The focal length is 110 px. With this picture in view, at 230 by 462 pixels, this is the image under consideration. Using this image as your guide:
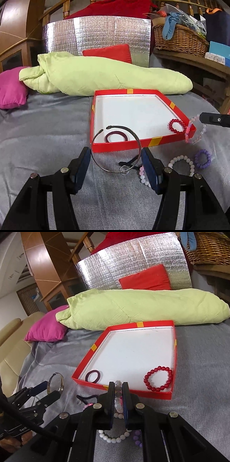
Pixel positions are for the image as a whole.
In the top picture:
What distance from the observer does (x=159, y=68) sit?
56.0 centimetres

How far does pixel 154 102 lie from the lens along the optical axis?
1.306 feet

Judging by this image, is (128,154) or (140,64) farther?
(140,64)

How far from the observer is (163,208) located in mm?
37

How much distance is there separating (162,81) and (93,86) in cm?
29.5

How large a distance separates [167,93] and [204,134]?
0.889ft

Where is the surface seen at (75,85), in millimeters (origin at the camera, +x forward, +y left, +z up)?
(397, 153, 117)

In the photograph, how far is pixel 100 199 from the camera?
135 millimetres

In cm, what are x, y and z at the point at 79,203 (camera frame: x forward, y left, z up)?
(12.5, 5.8, -14.2)

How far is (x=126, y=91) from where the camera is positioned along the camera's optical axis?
43.2 cm

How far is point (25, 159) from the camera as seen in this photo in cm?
18.2

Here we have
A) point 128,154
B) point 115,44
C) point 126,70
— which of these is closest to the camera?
point 128,154

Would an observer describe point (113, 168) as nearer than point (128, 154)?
Yes

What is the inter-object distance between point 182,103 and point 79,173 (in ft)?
1.614

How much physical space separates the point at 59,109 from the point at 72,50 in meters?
0.737

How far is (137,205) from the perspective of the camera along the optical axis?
0.125m

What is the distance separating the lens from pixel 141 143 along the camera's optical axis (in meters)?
0.213
